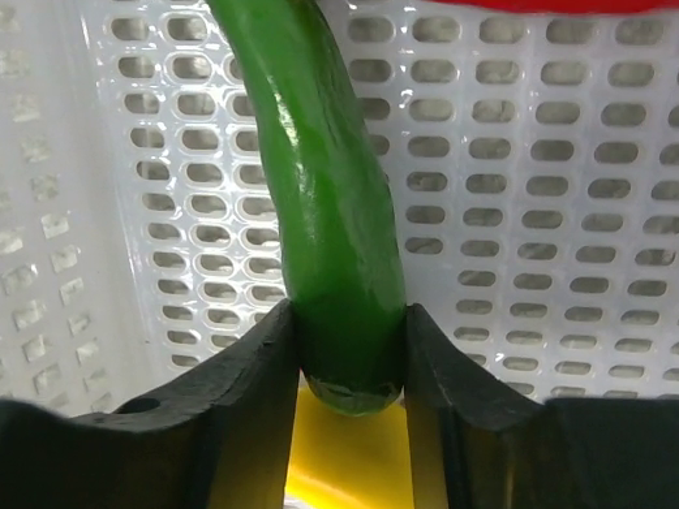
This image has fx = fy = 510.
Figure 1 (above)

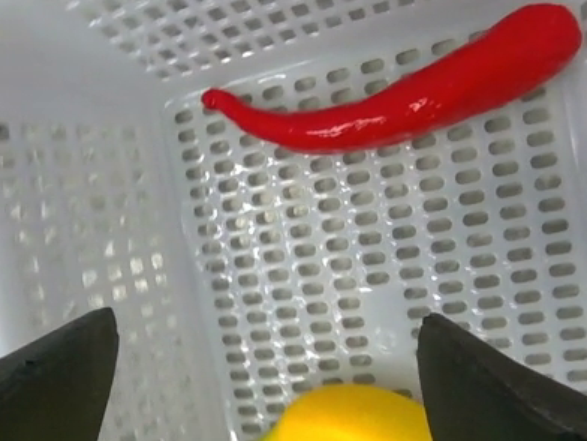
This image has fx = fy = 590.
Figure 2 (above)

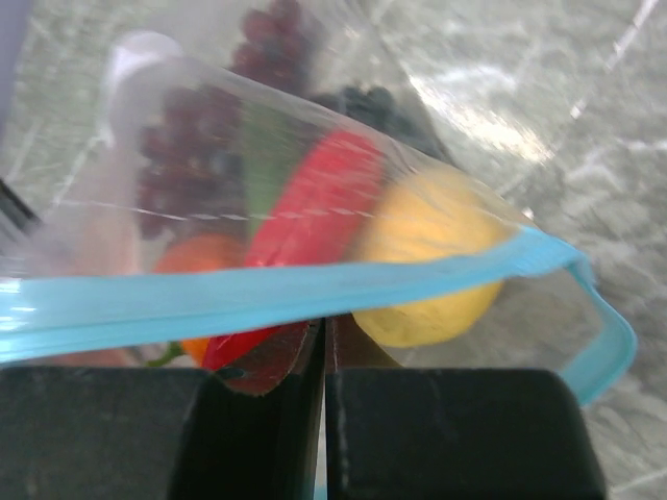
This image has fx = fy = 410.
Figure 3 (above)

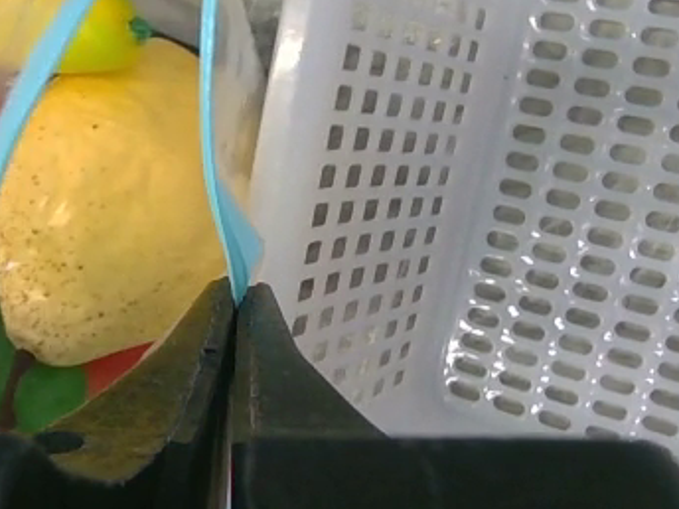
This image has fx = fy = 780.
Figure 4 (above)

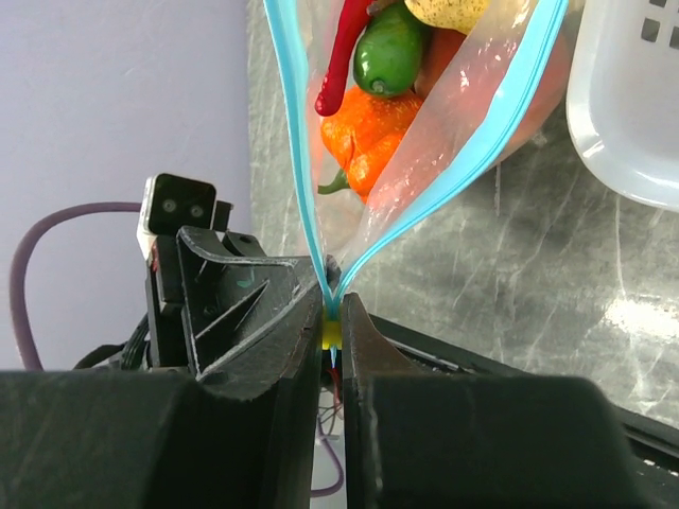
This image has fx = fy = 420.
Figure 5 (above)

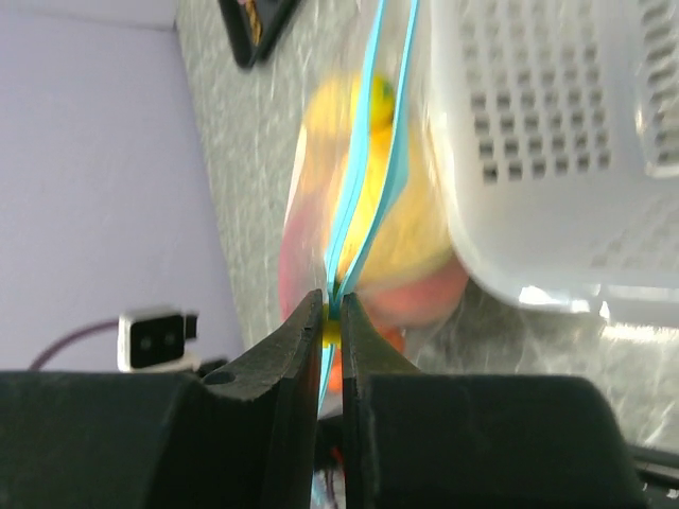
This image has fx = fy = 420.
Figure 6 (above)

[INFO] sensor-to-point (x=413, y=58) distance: 17 cm
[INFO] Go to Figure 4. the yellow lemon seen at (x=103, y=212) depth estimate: 17 cm
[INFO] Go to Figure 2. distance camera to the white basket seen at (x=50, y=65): 23 cm
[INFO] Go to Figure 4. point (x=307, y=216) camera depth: 20 cm
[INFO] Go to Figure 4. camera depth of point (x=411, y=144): 24 cm
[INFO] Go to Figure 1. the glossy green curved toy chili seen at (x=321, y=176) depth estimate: 11 cm
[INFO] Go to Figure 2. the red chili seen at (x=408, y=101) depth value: 24 cm
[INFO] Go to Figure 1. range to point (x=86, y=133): 14 cm
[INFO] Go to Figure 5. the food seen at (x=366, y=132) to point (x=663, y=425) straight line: 22 cm
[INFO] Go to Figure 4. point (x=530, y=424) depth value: 29 cm
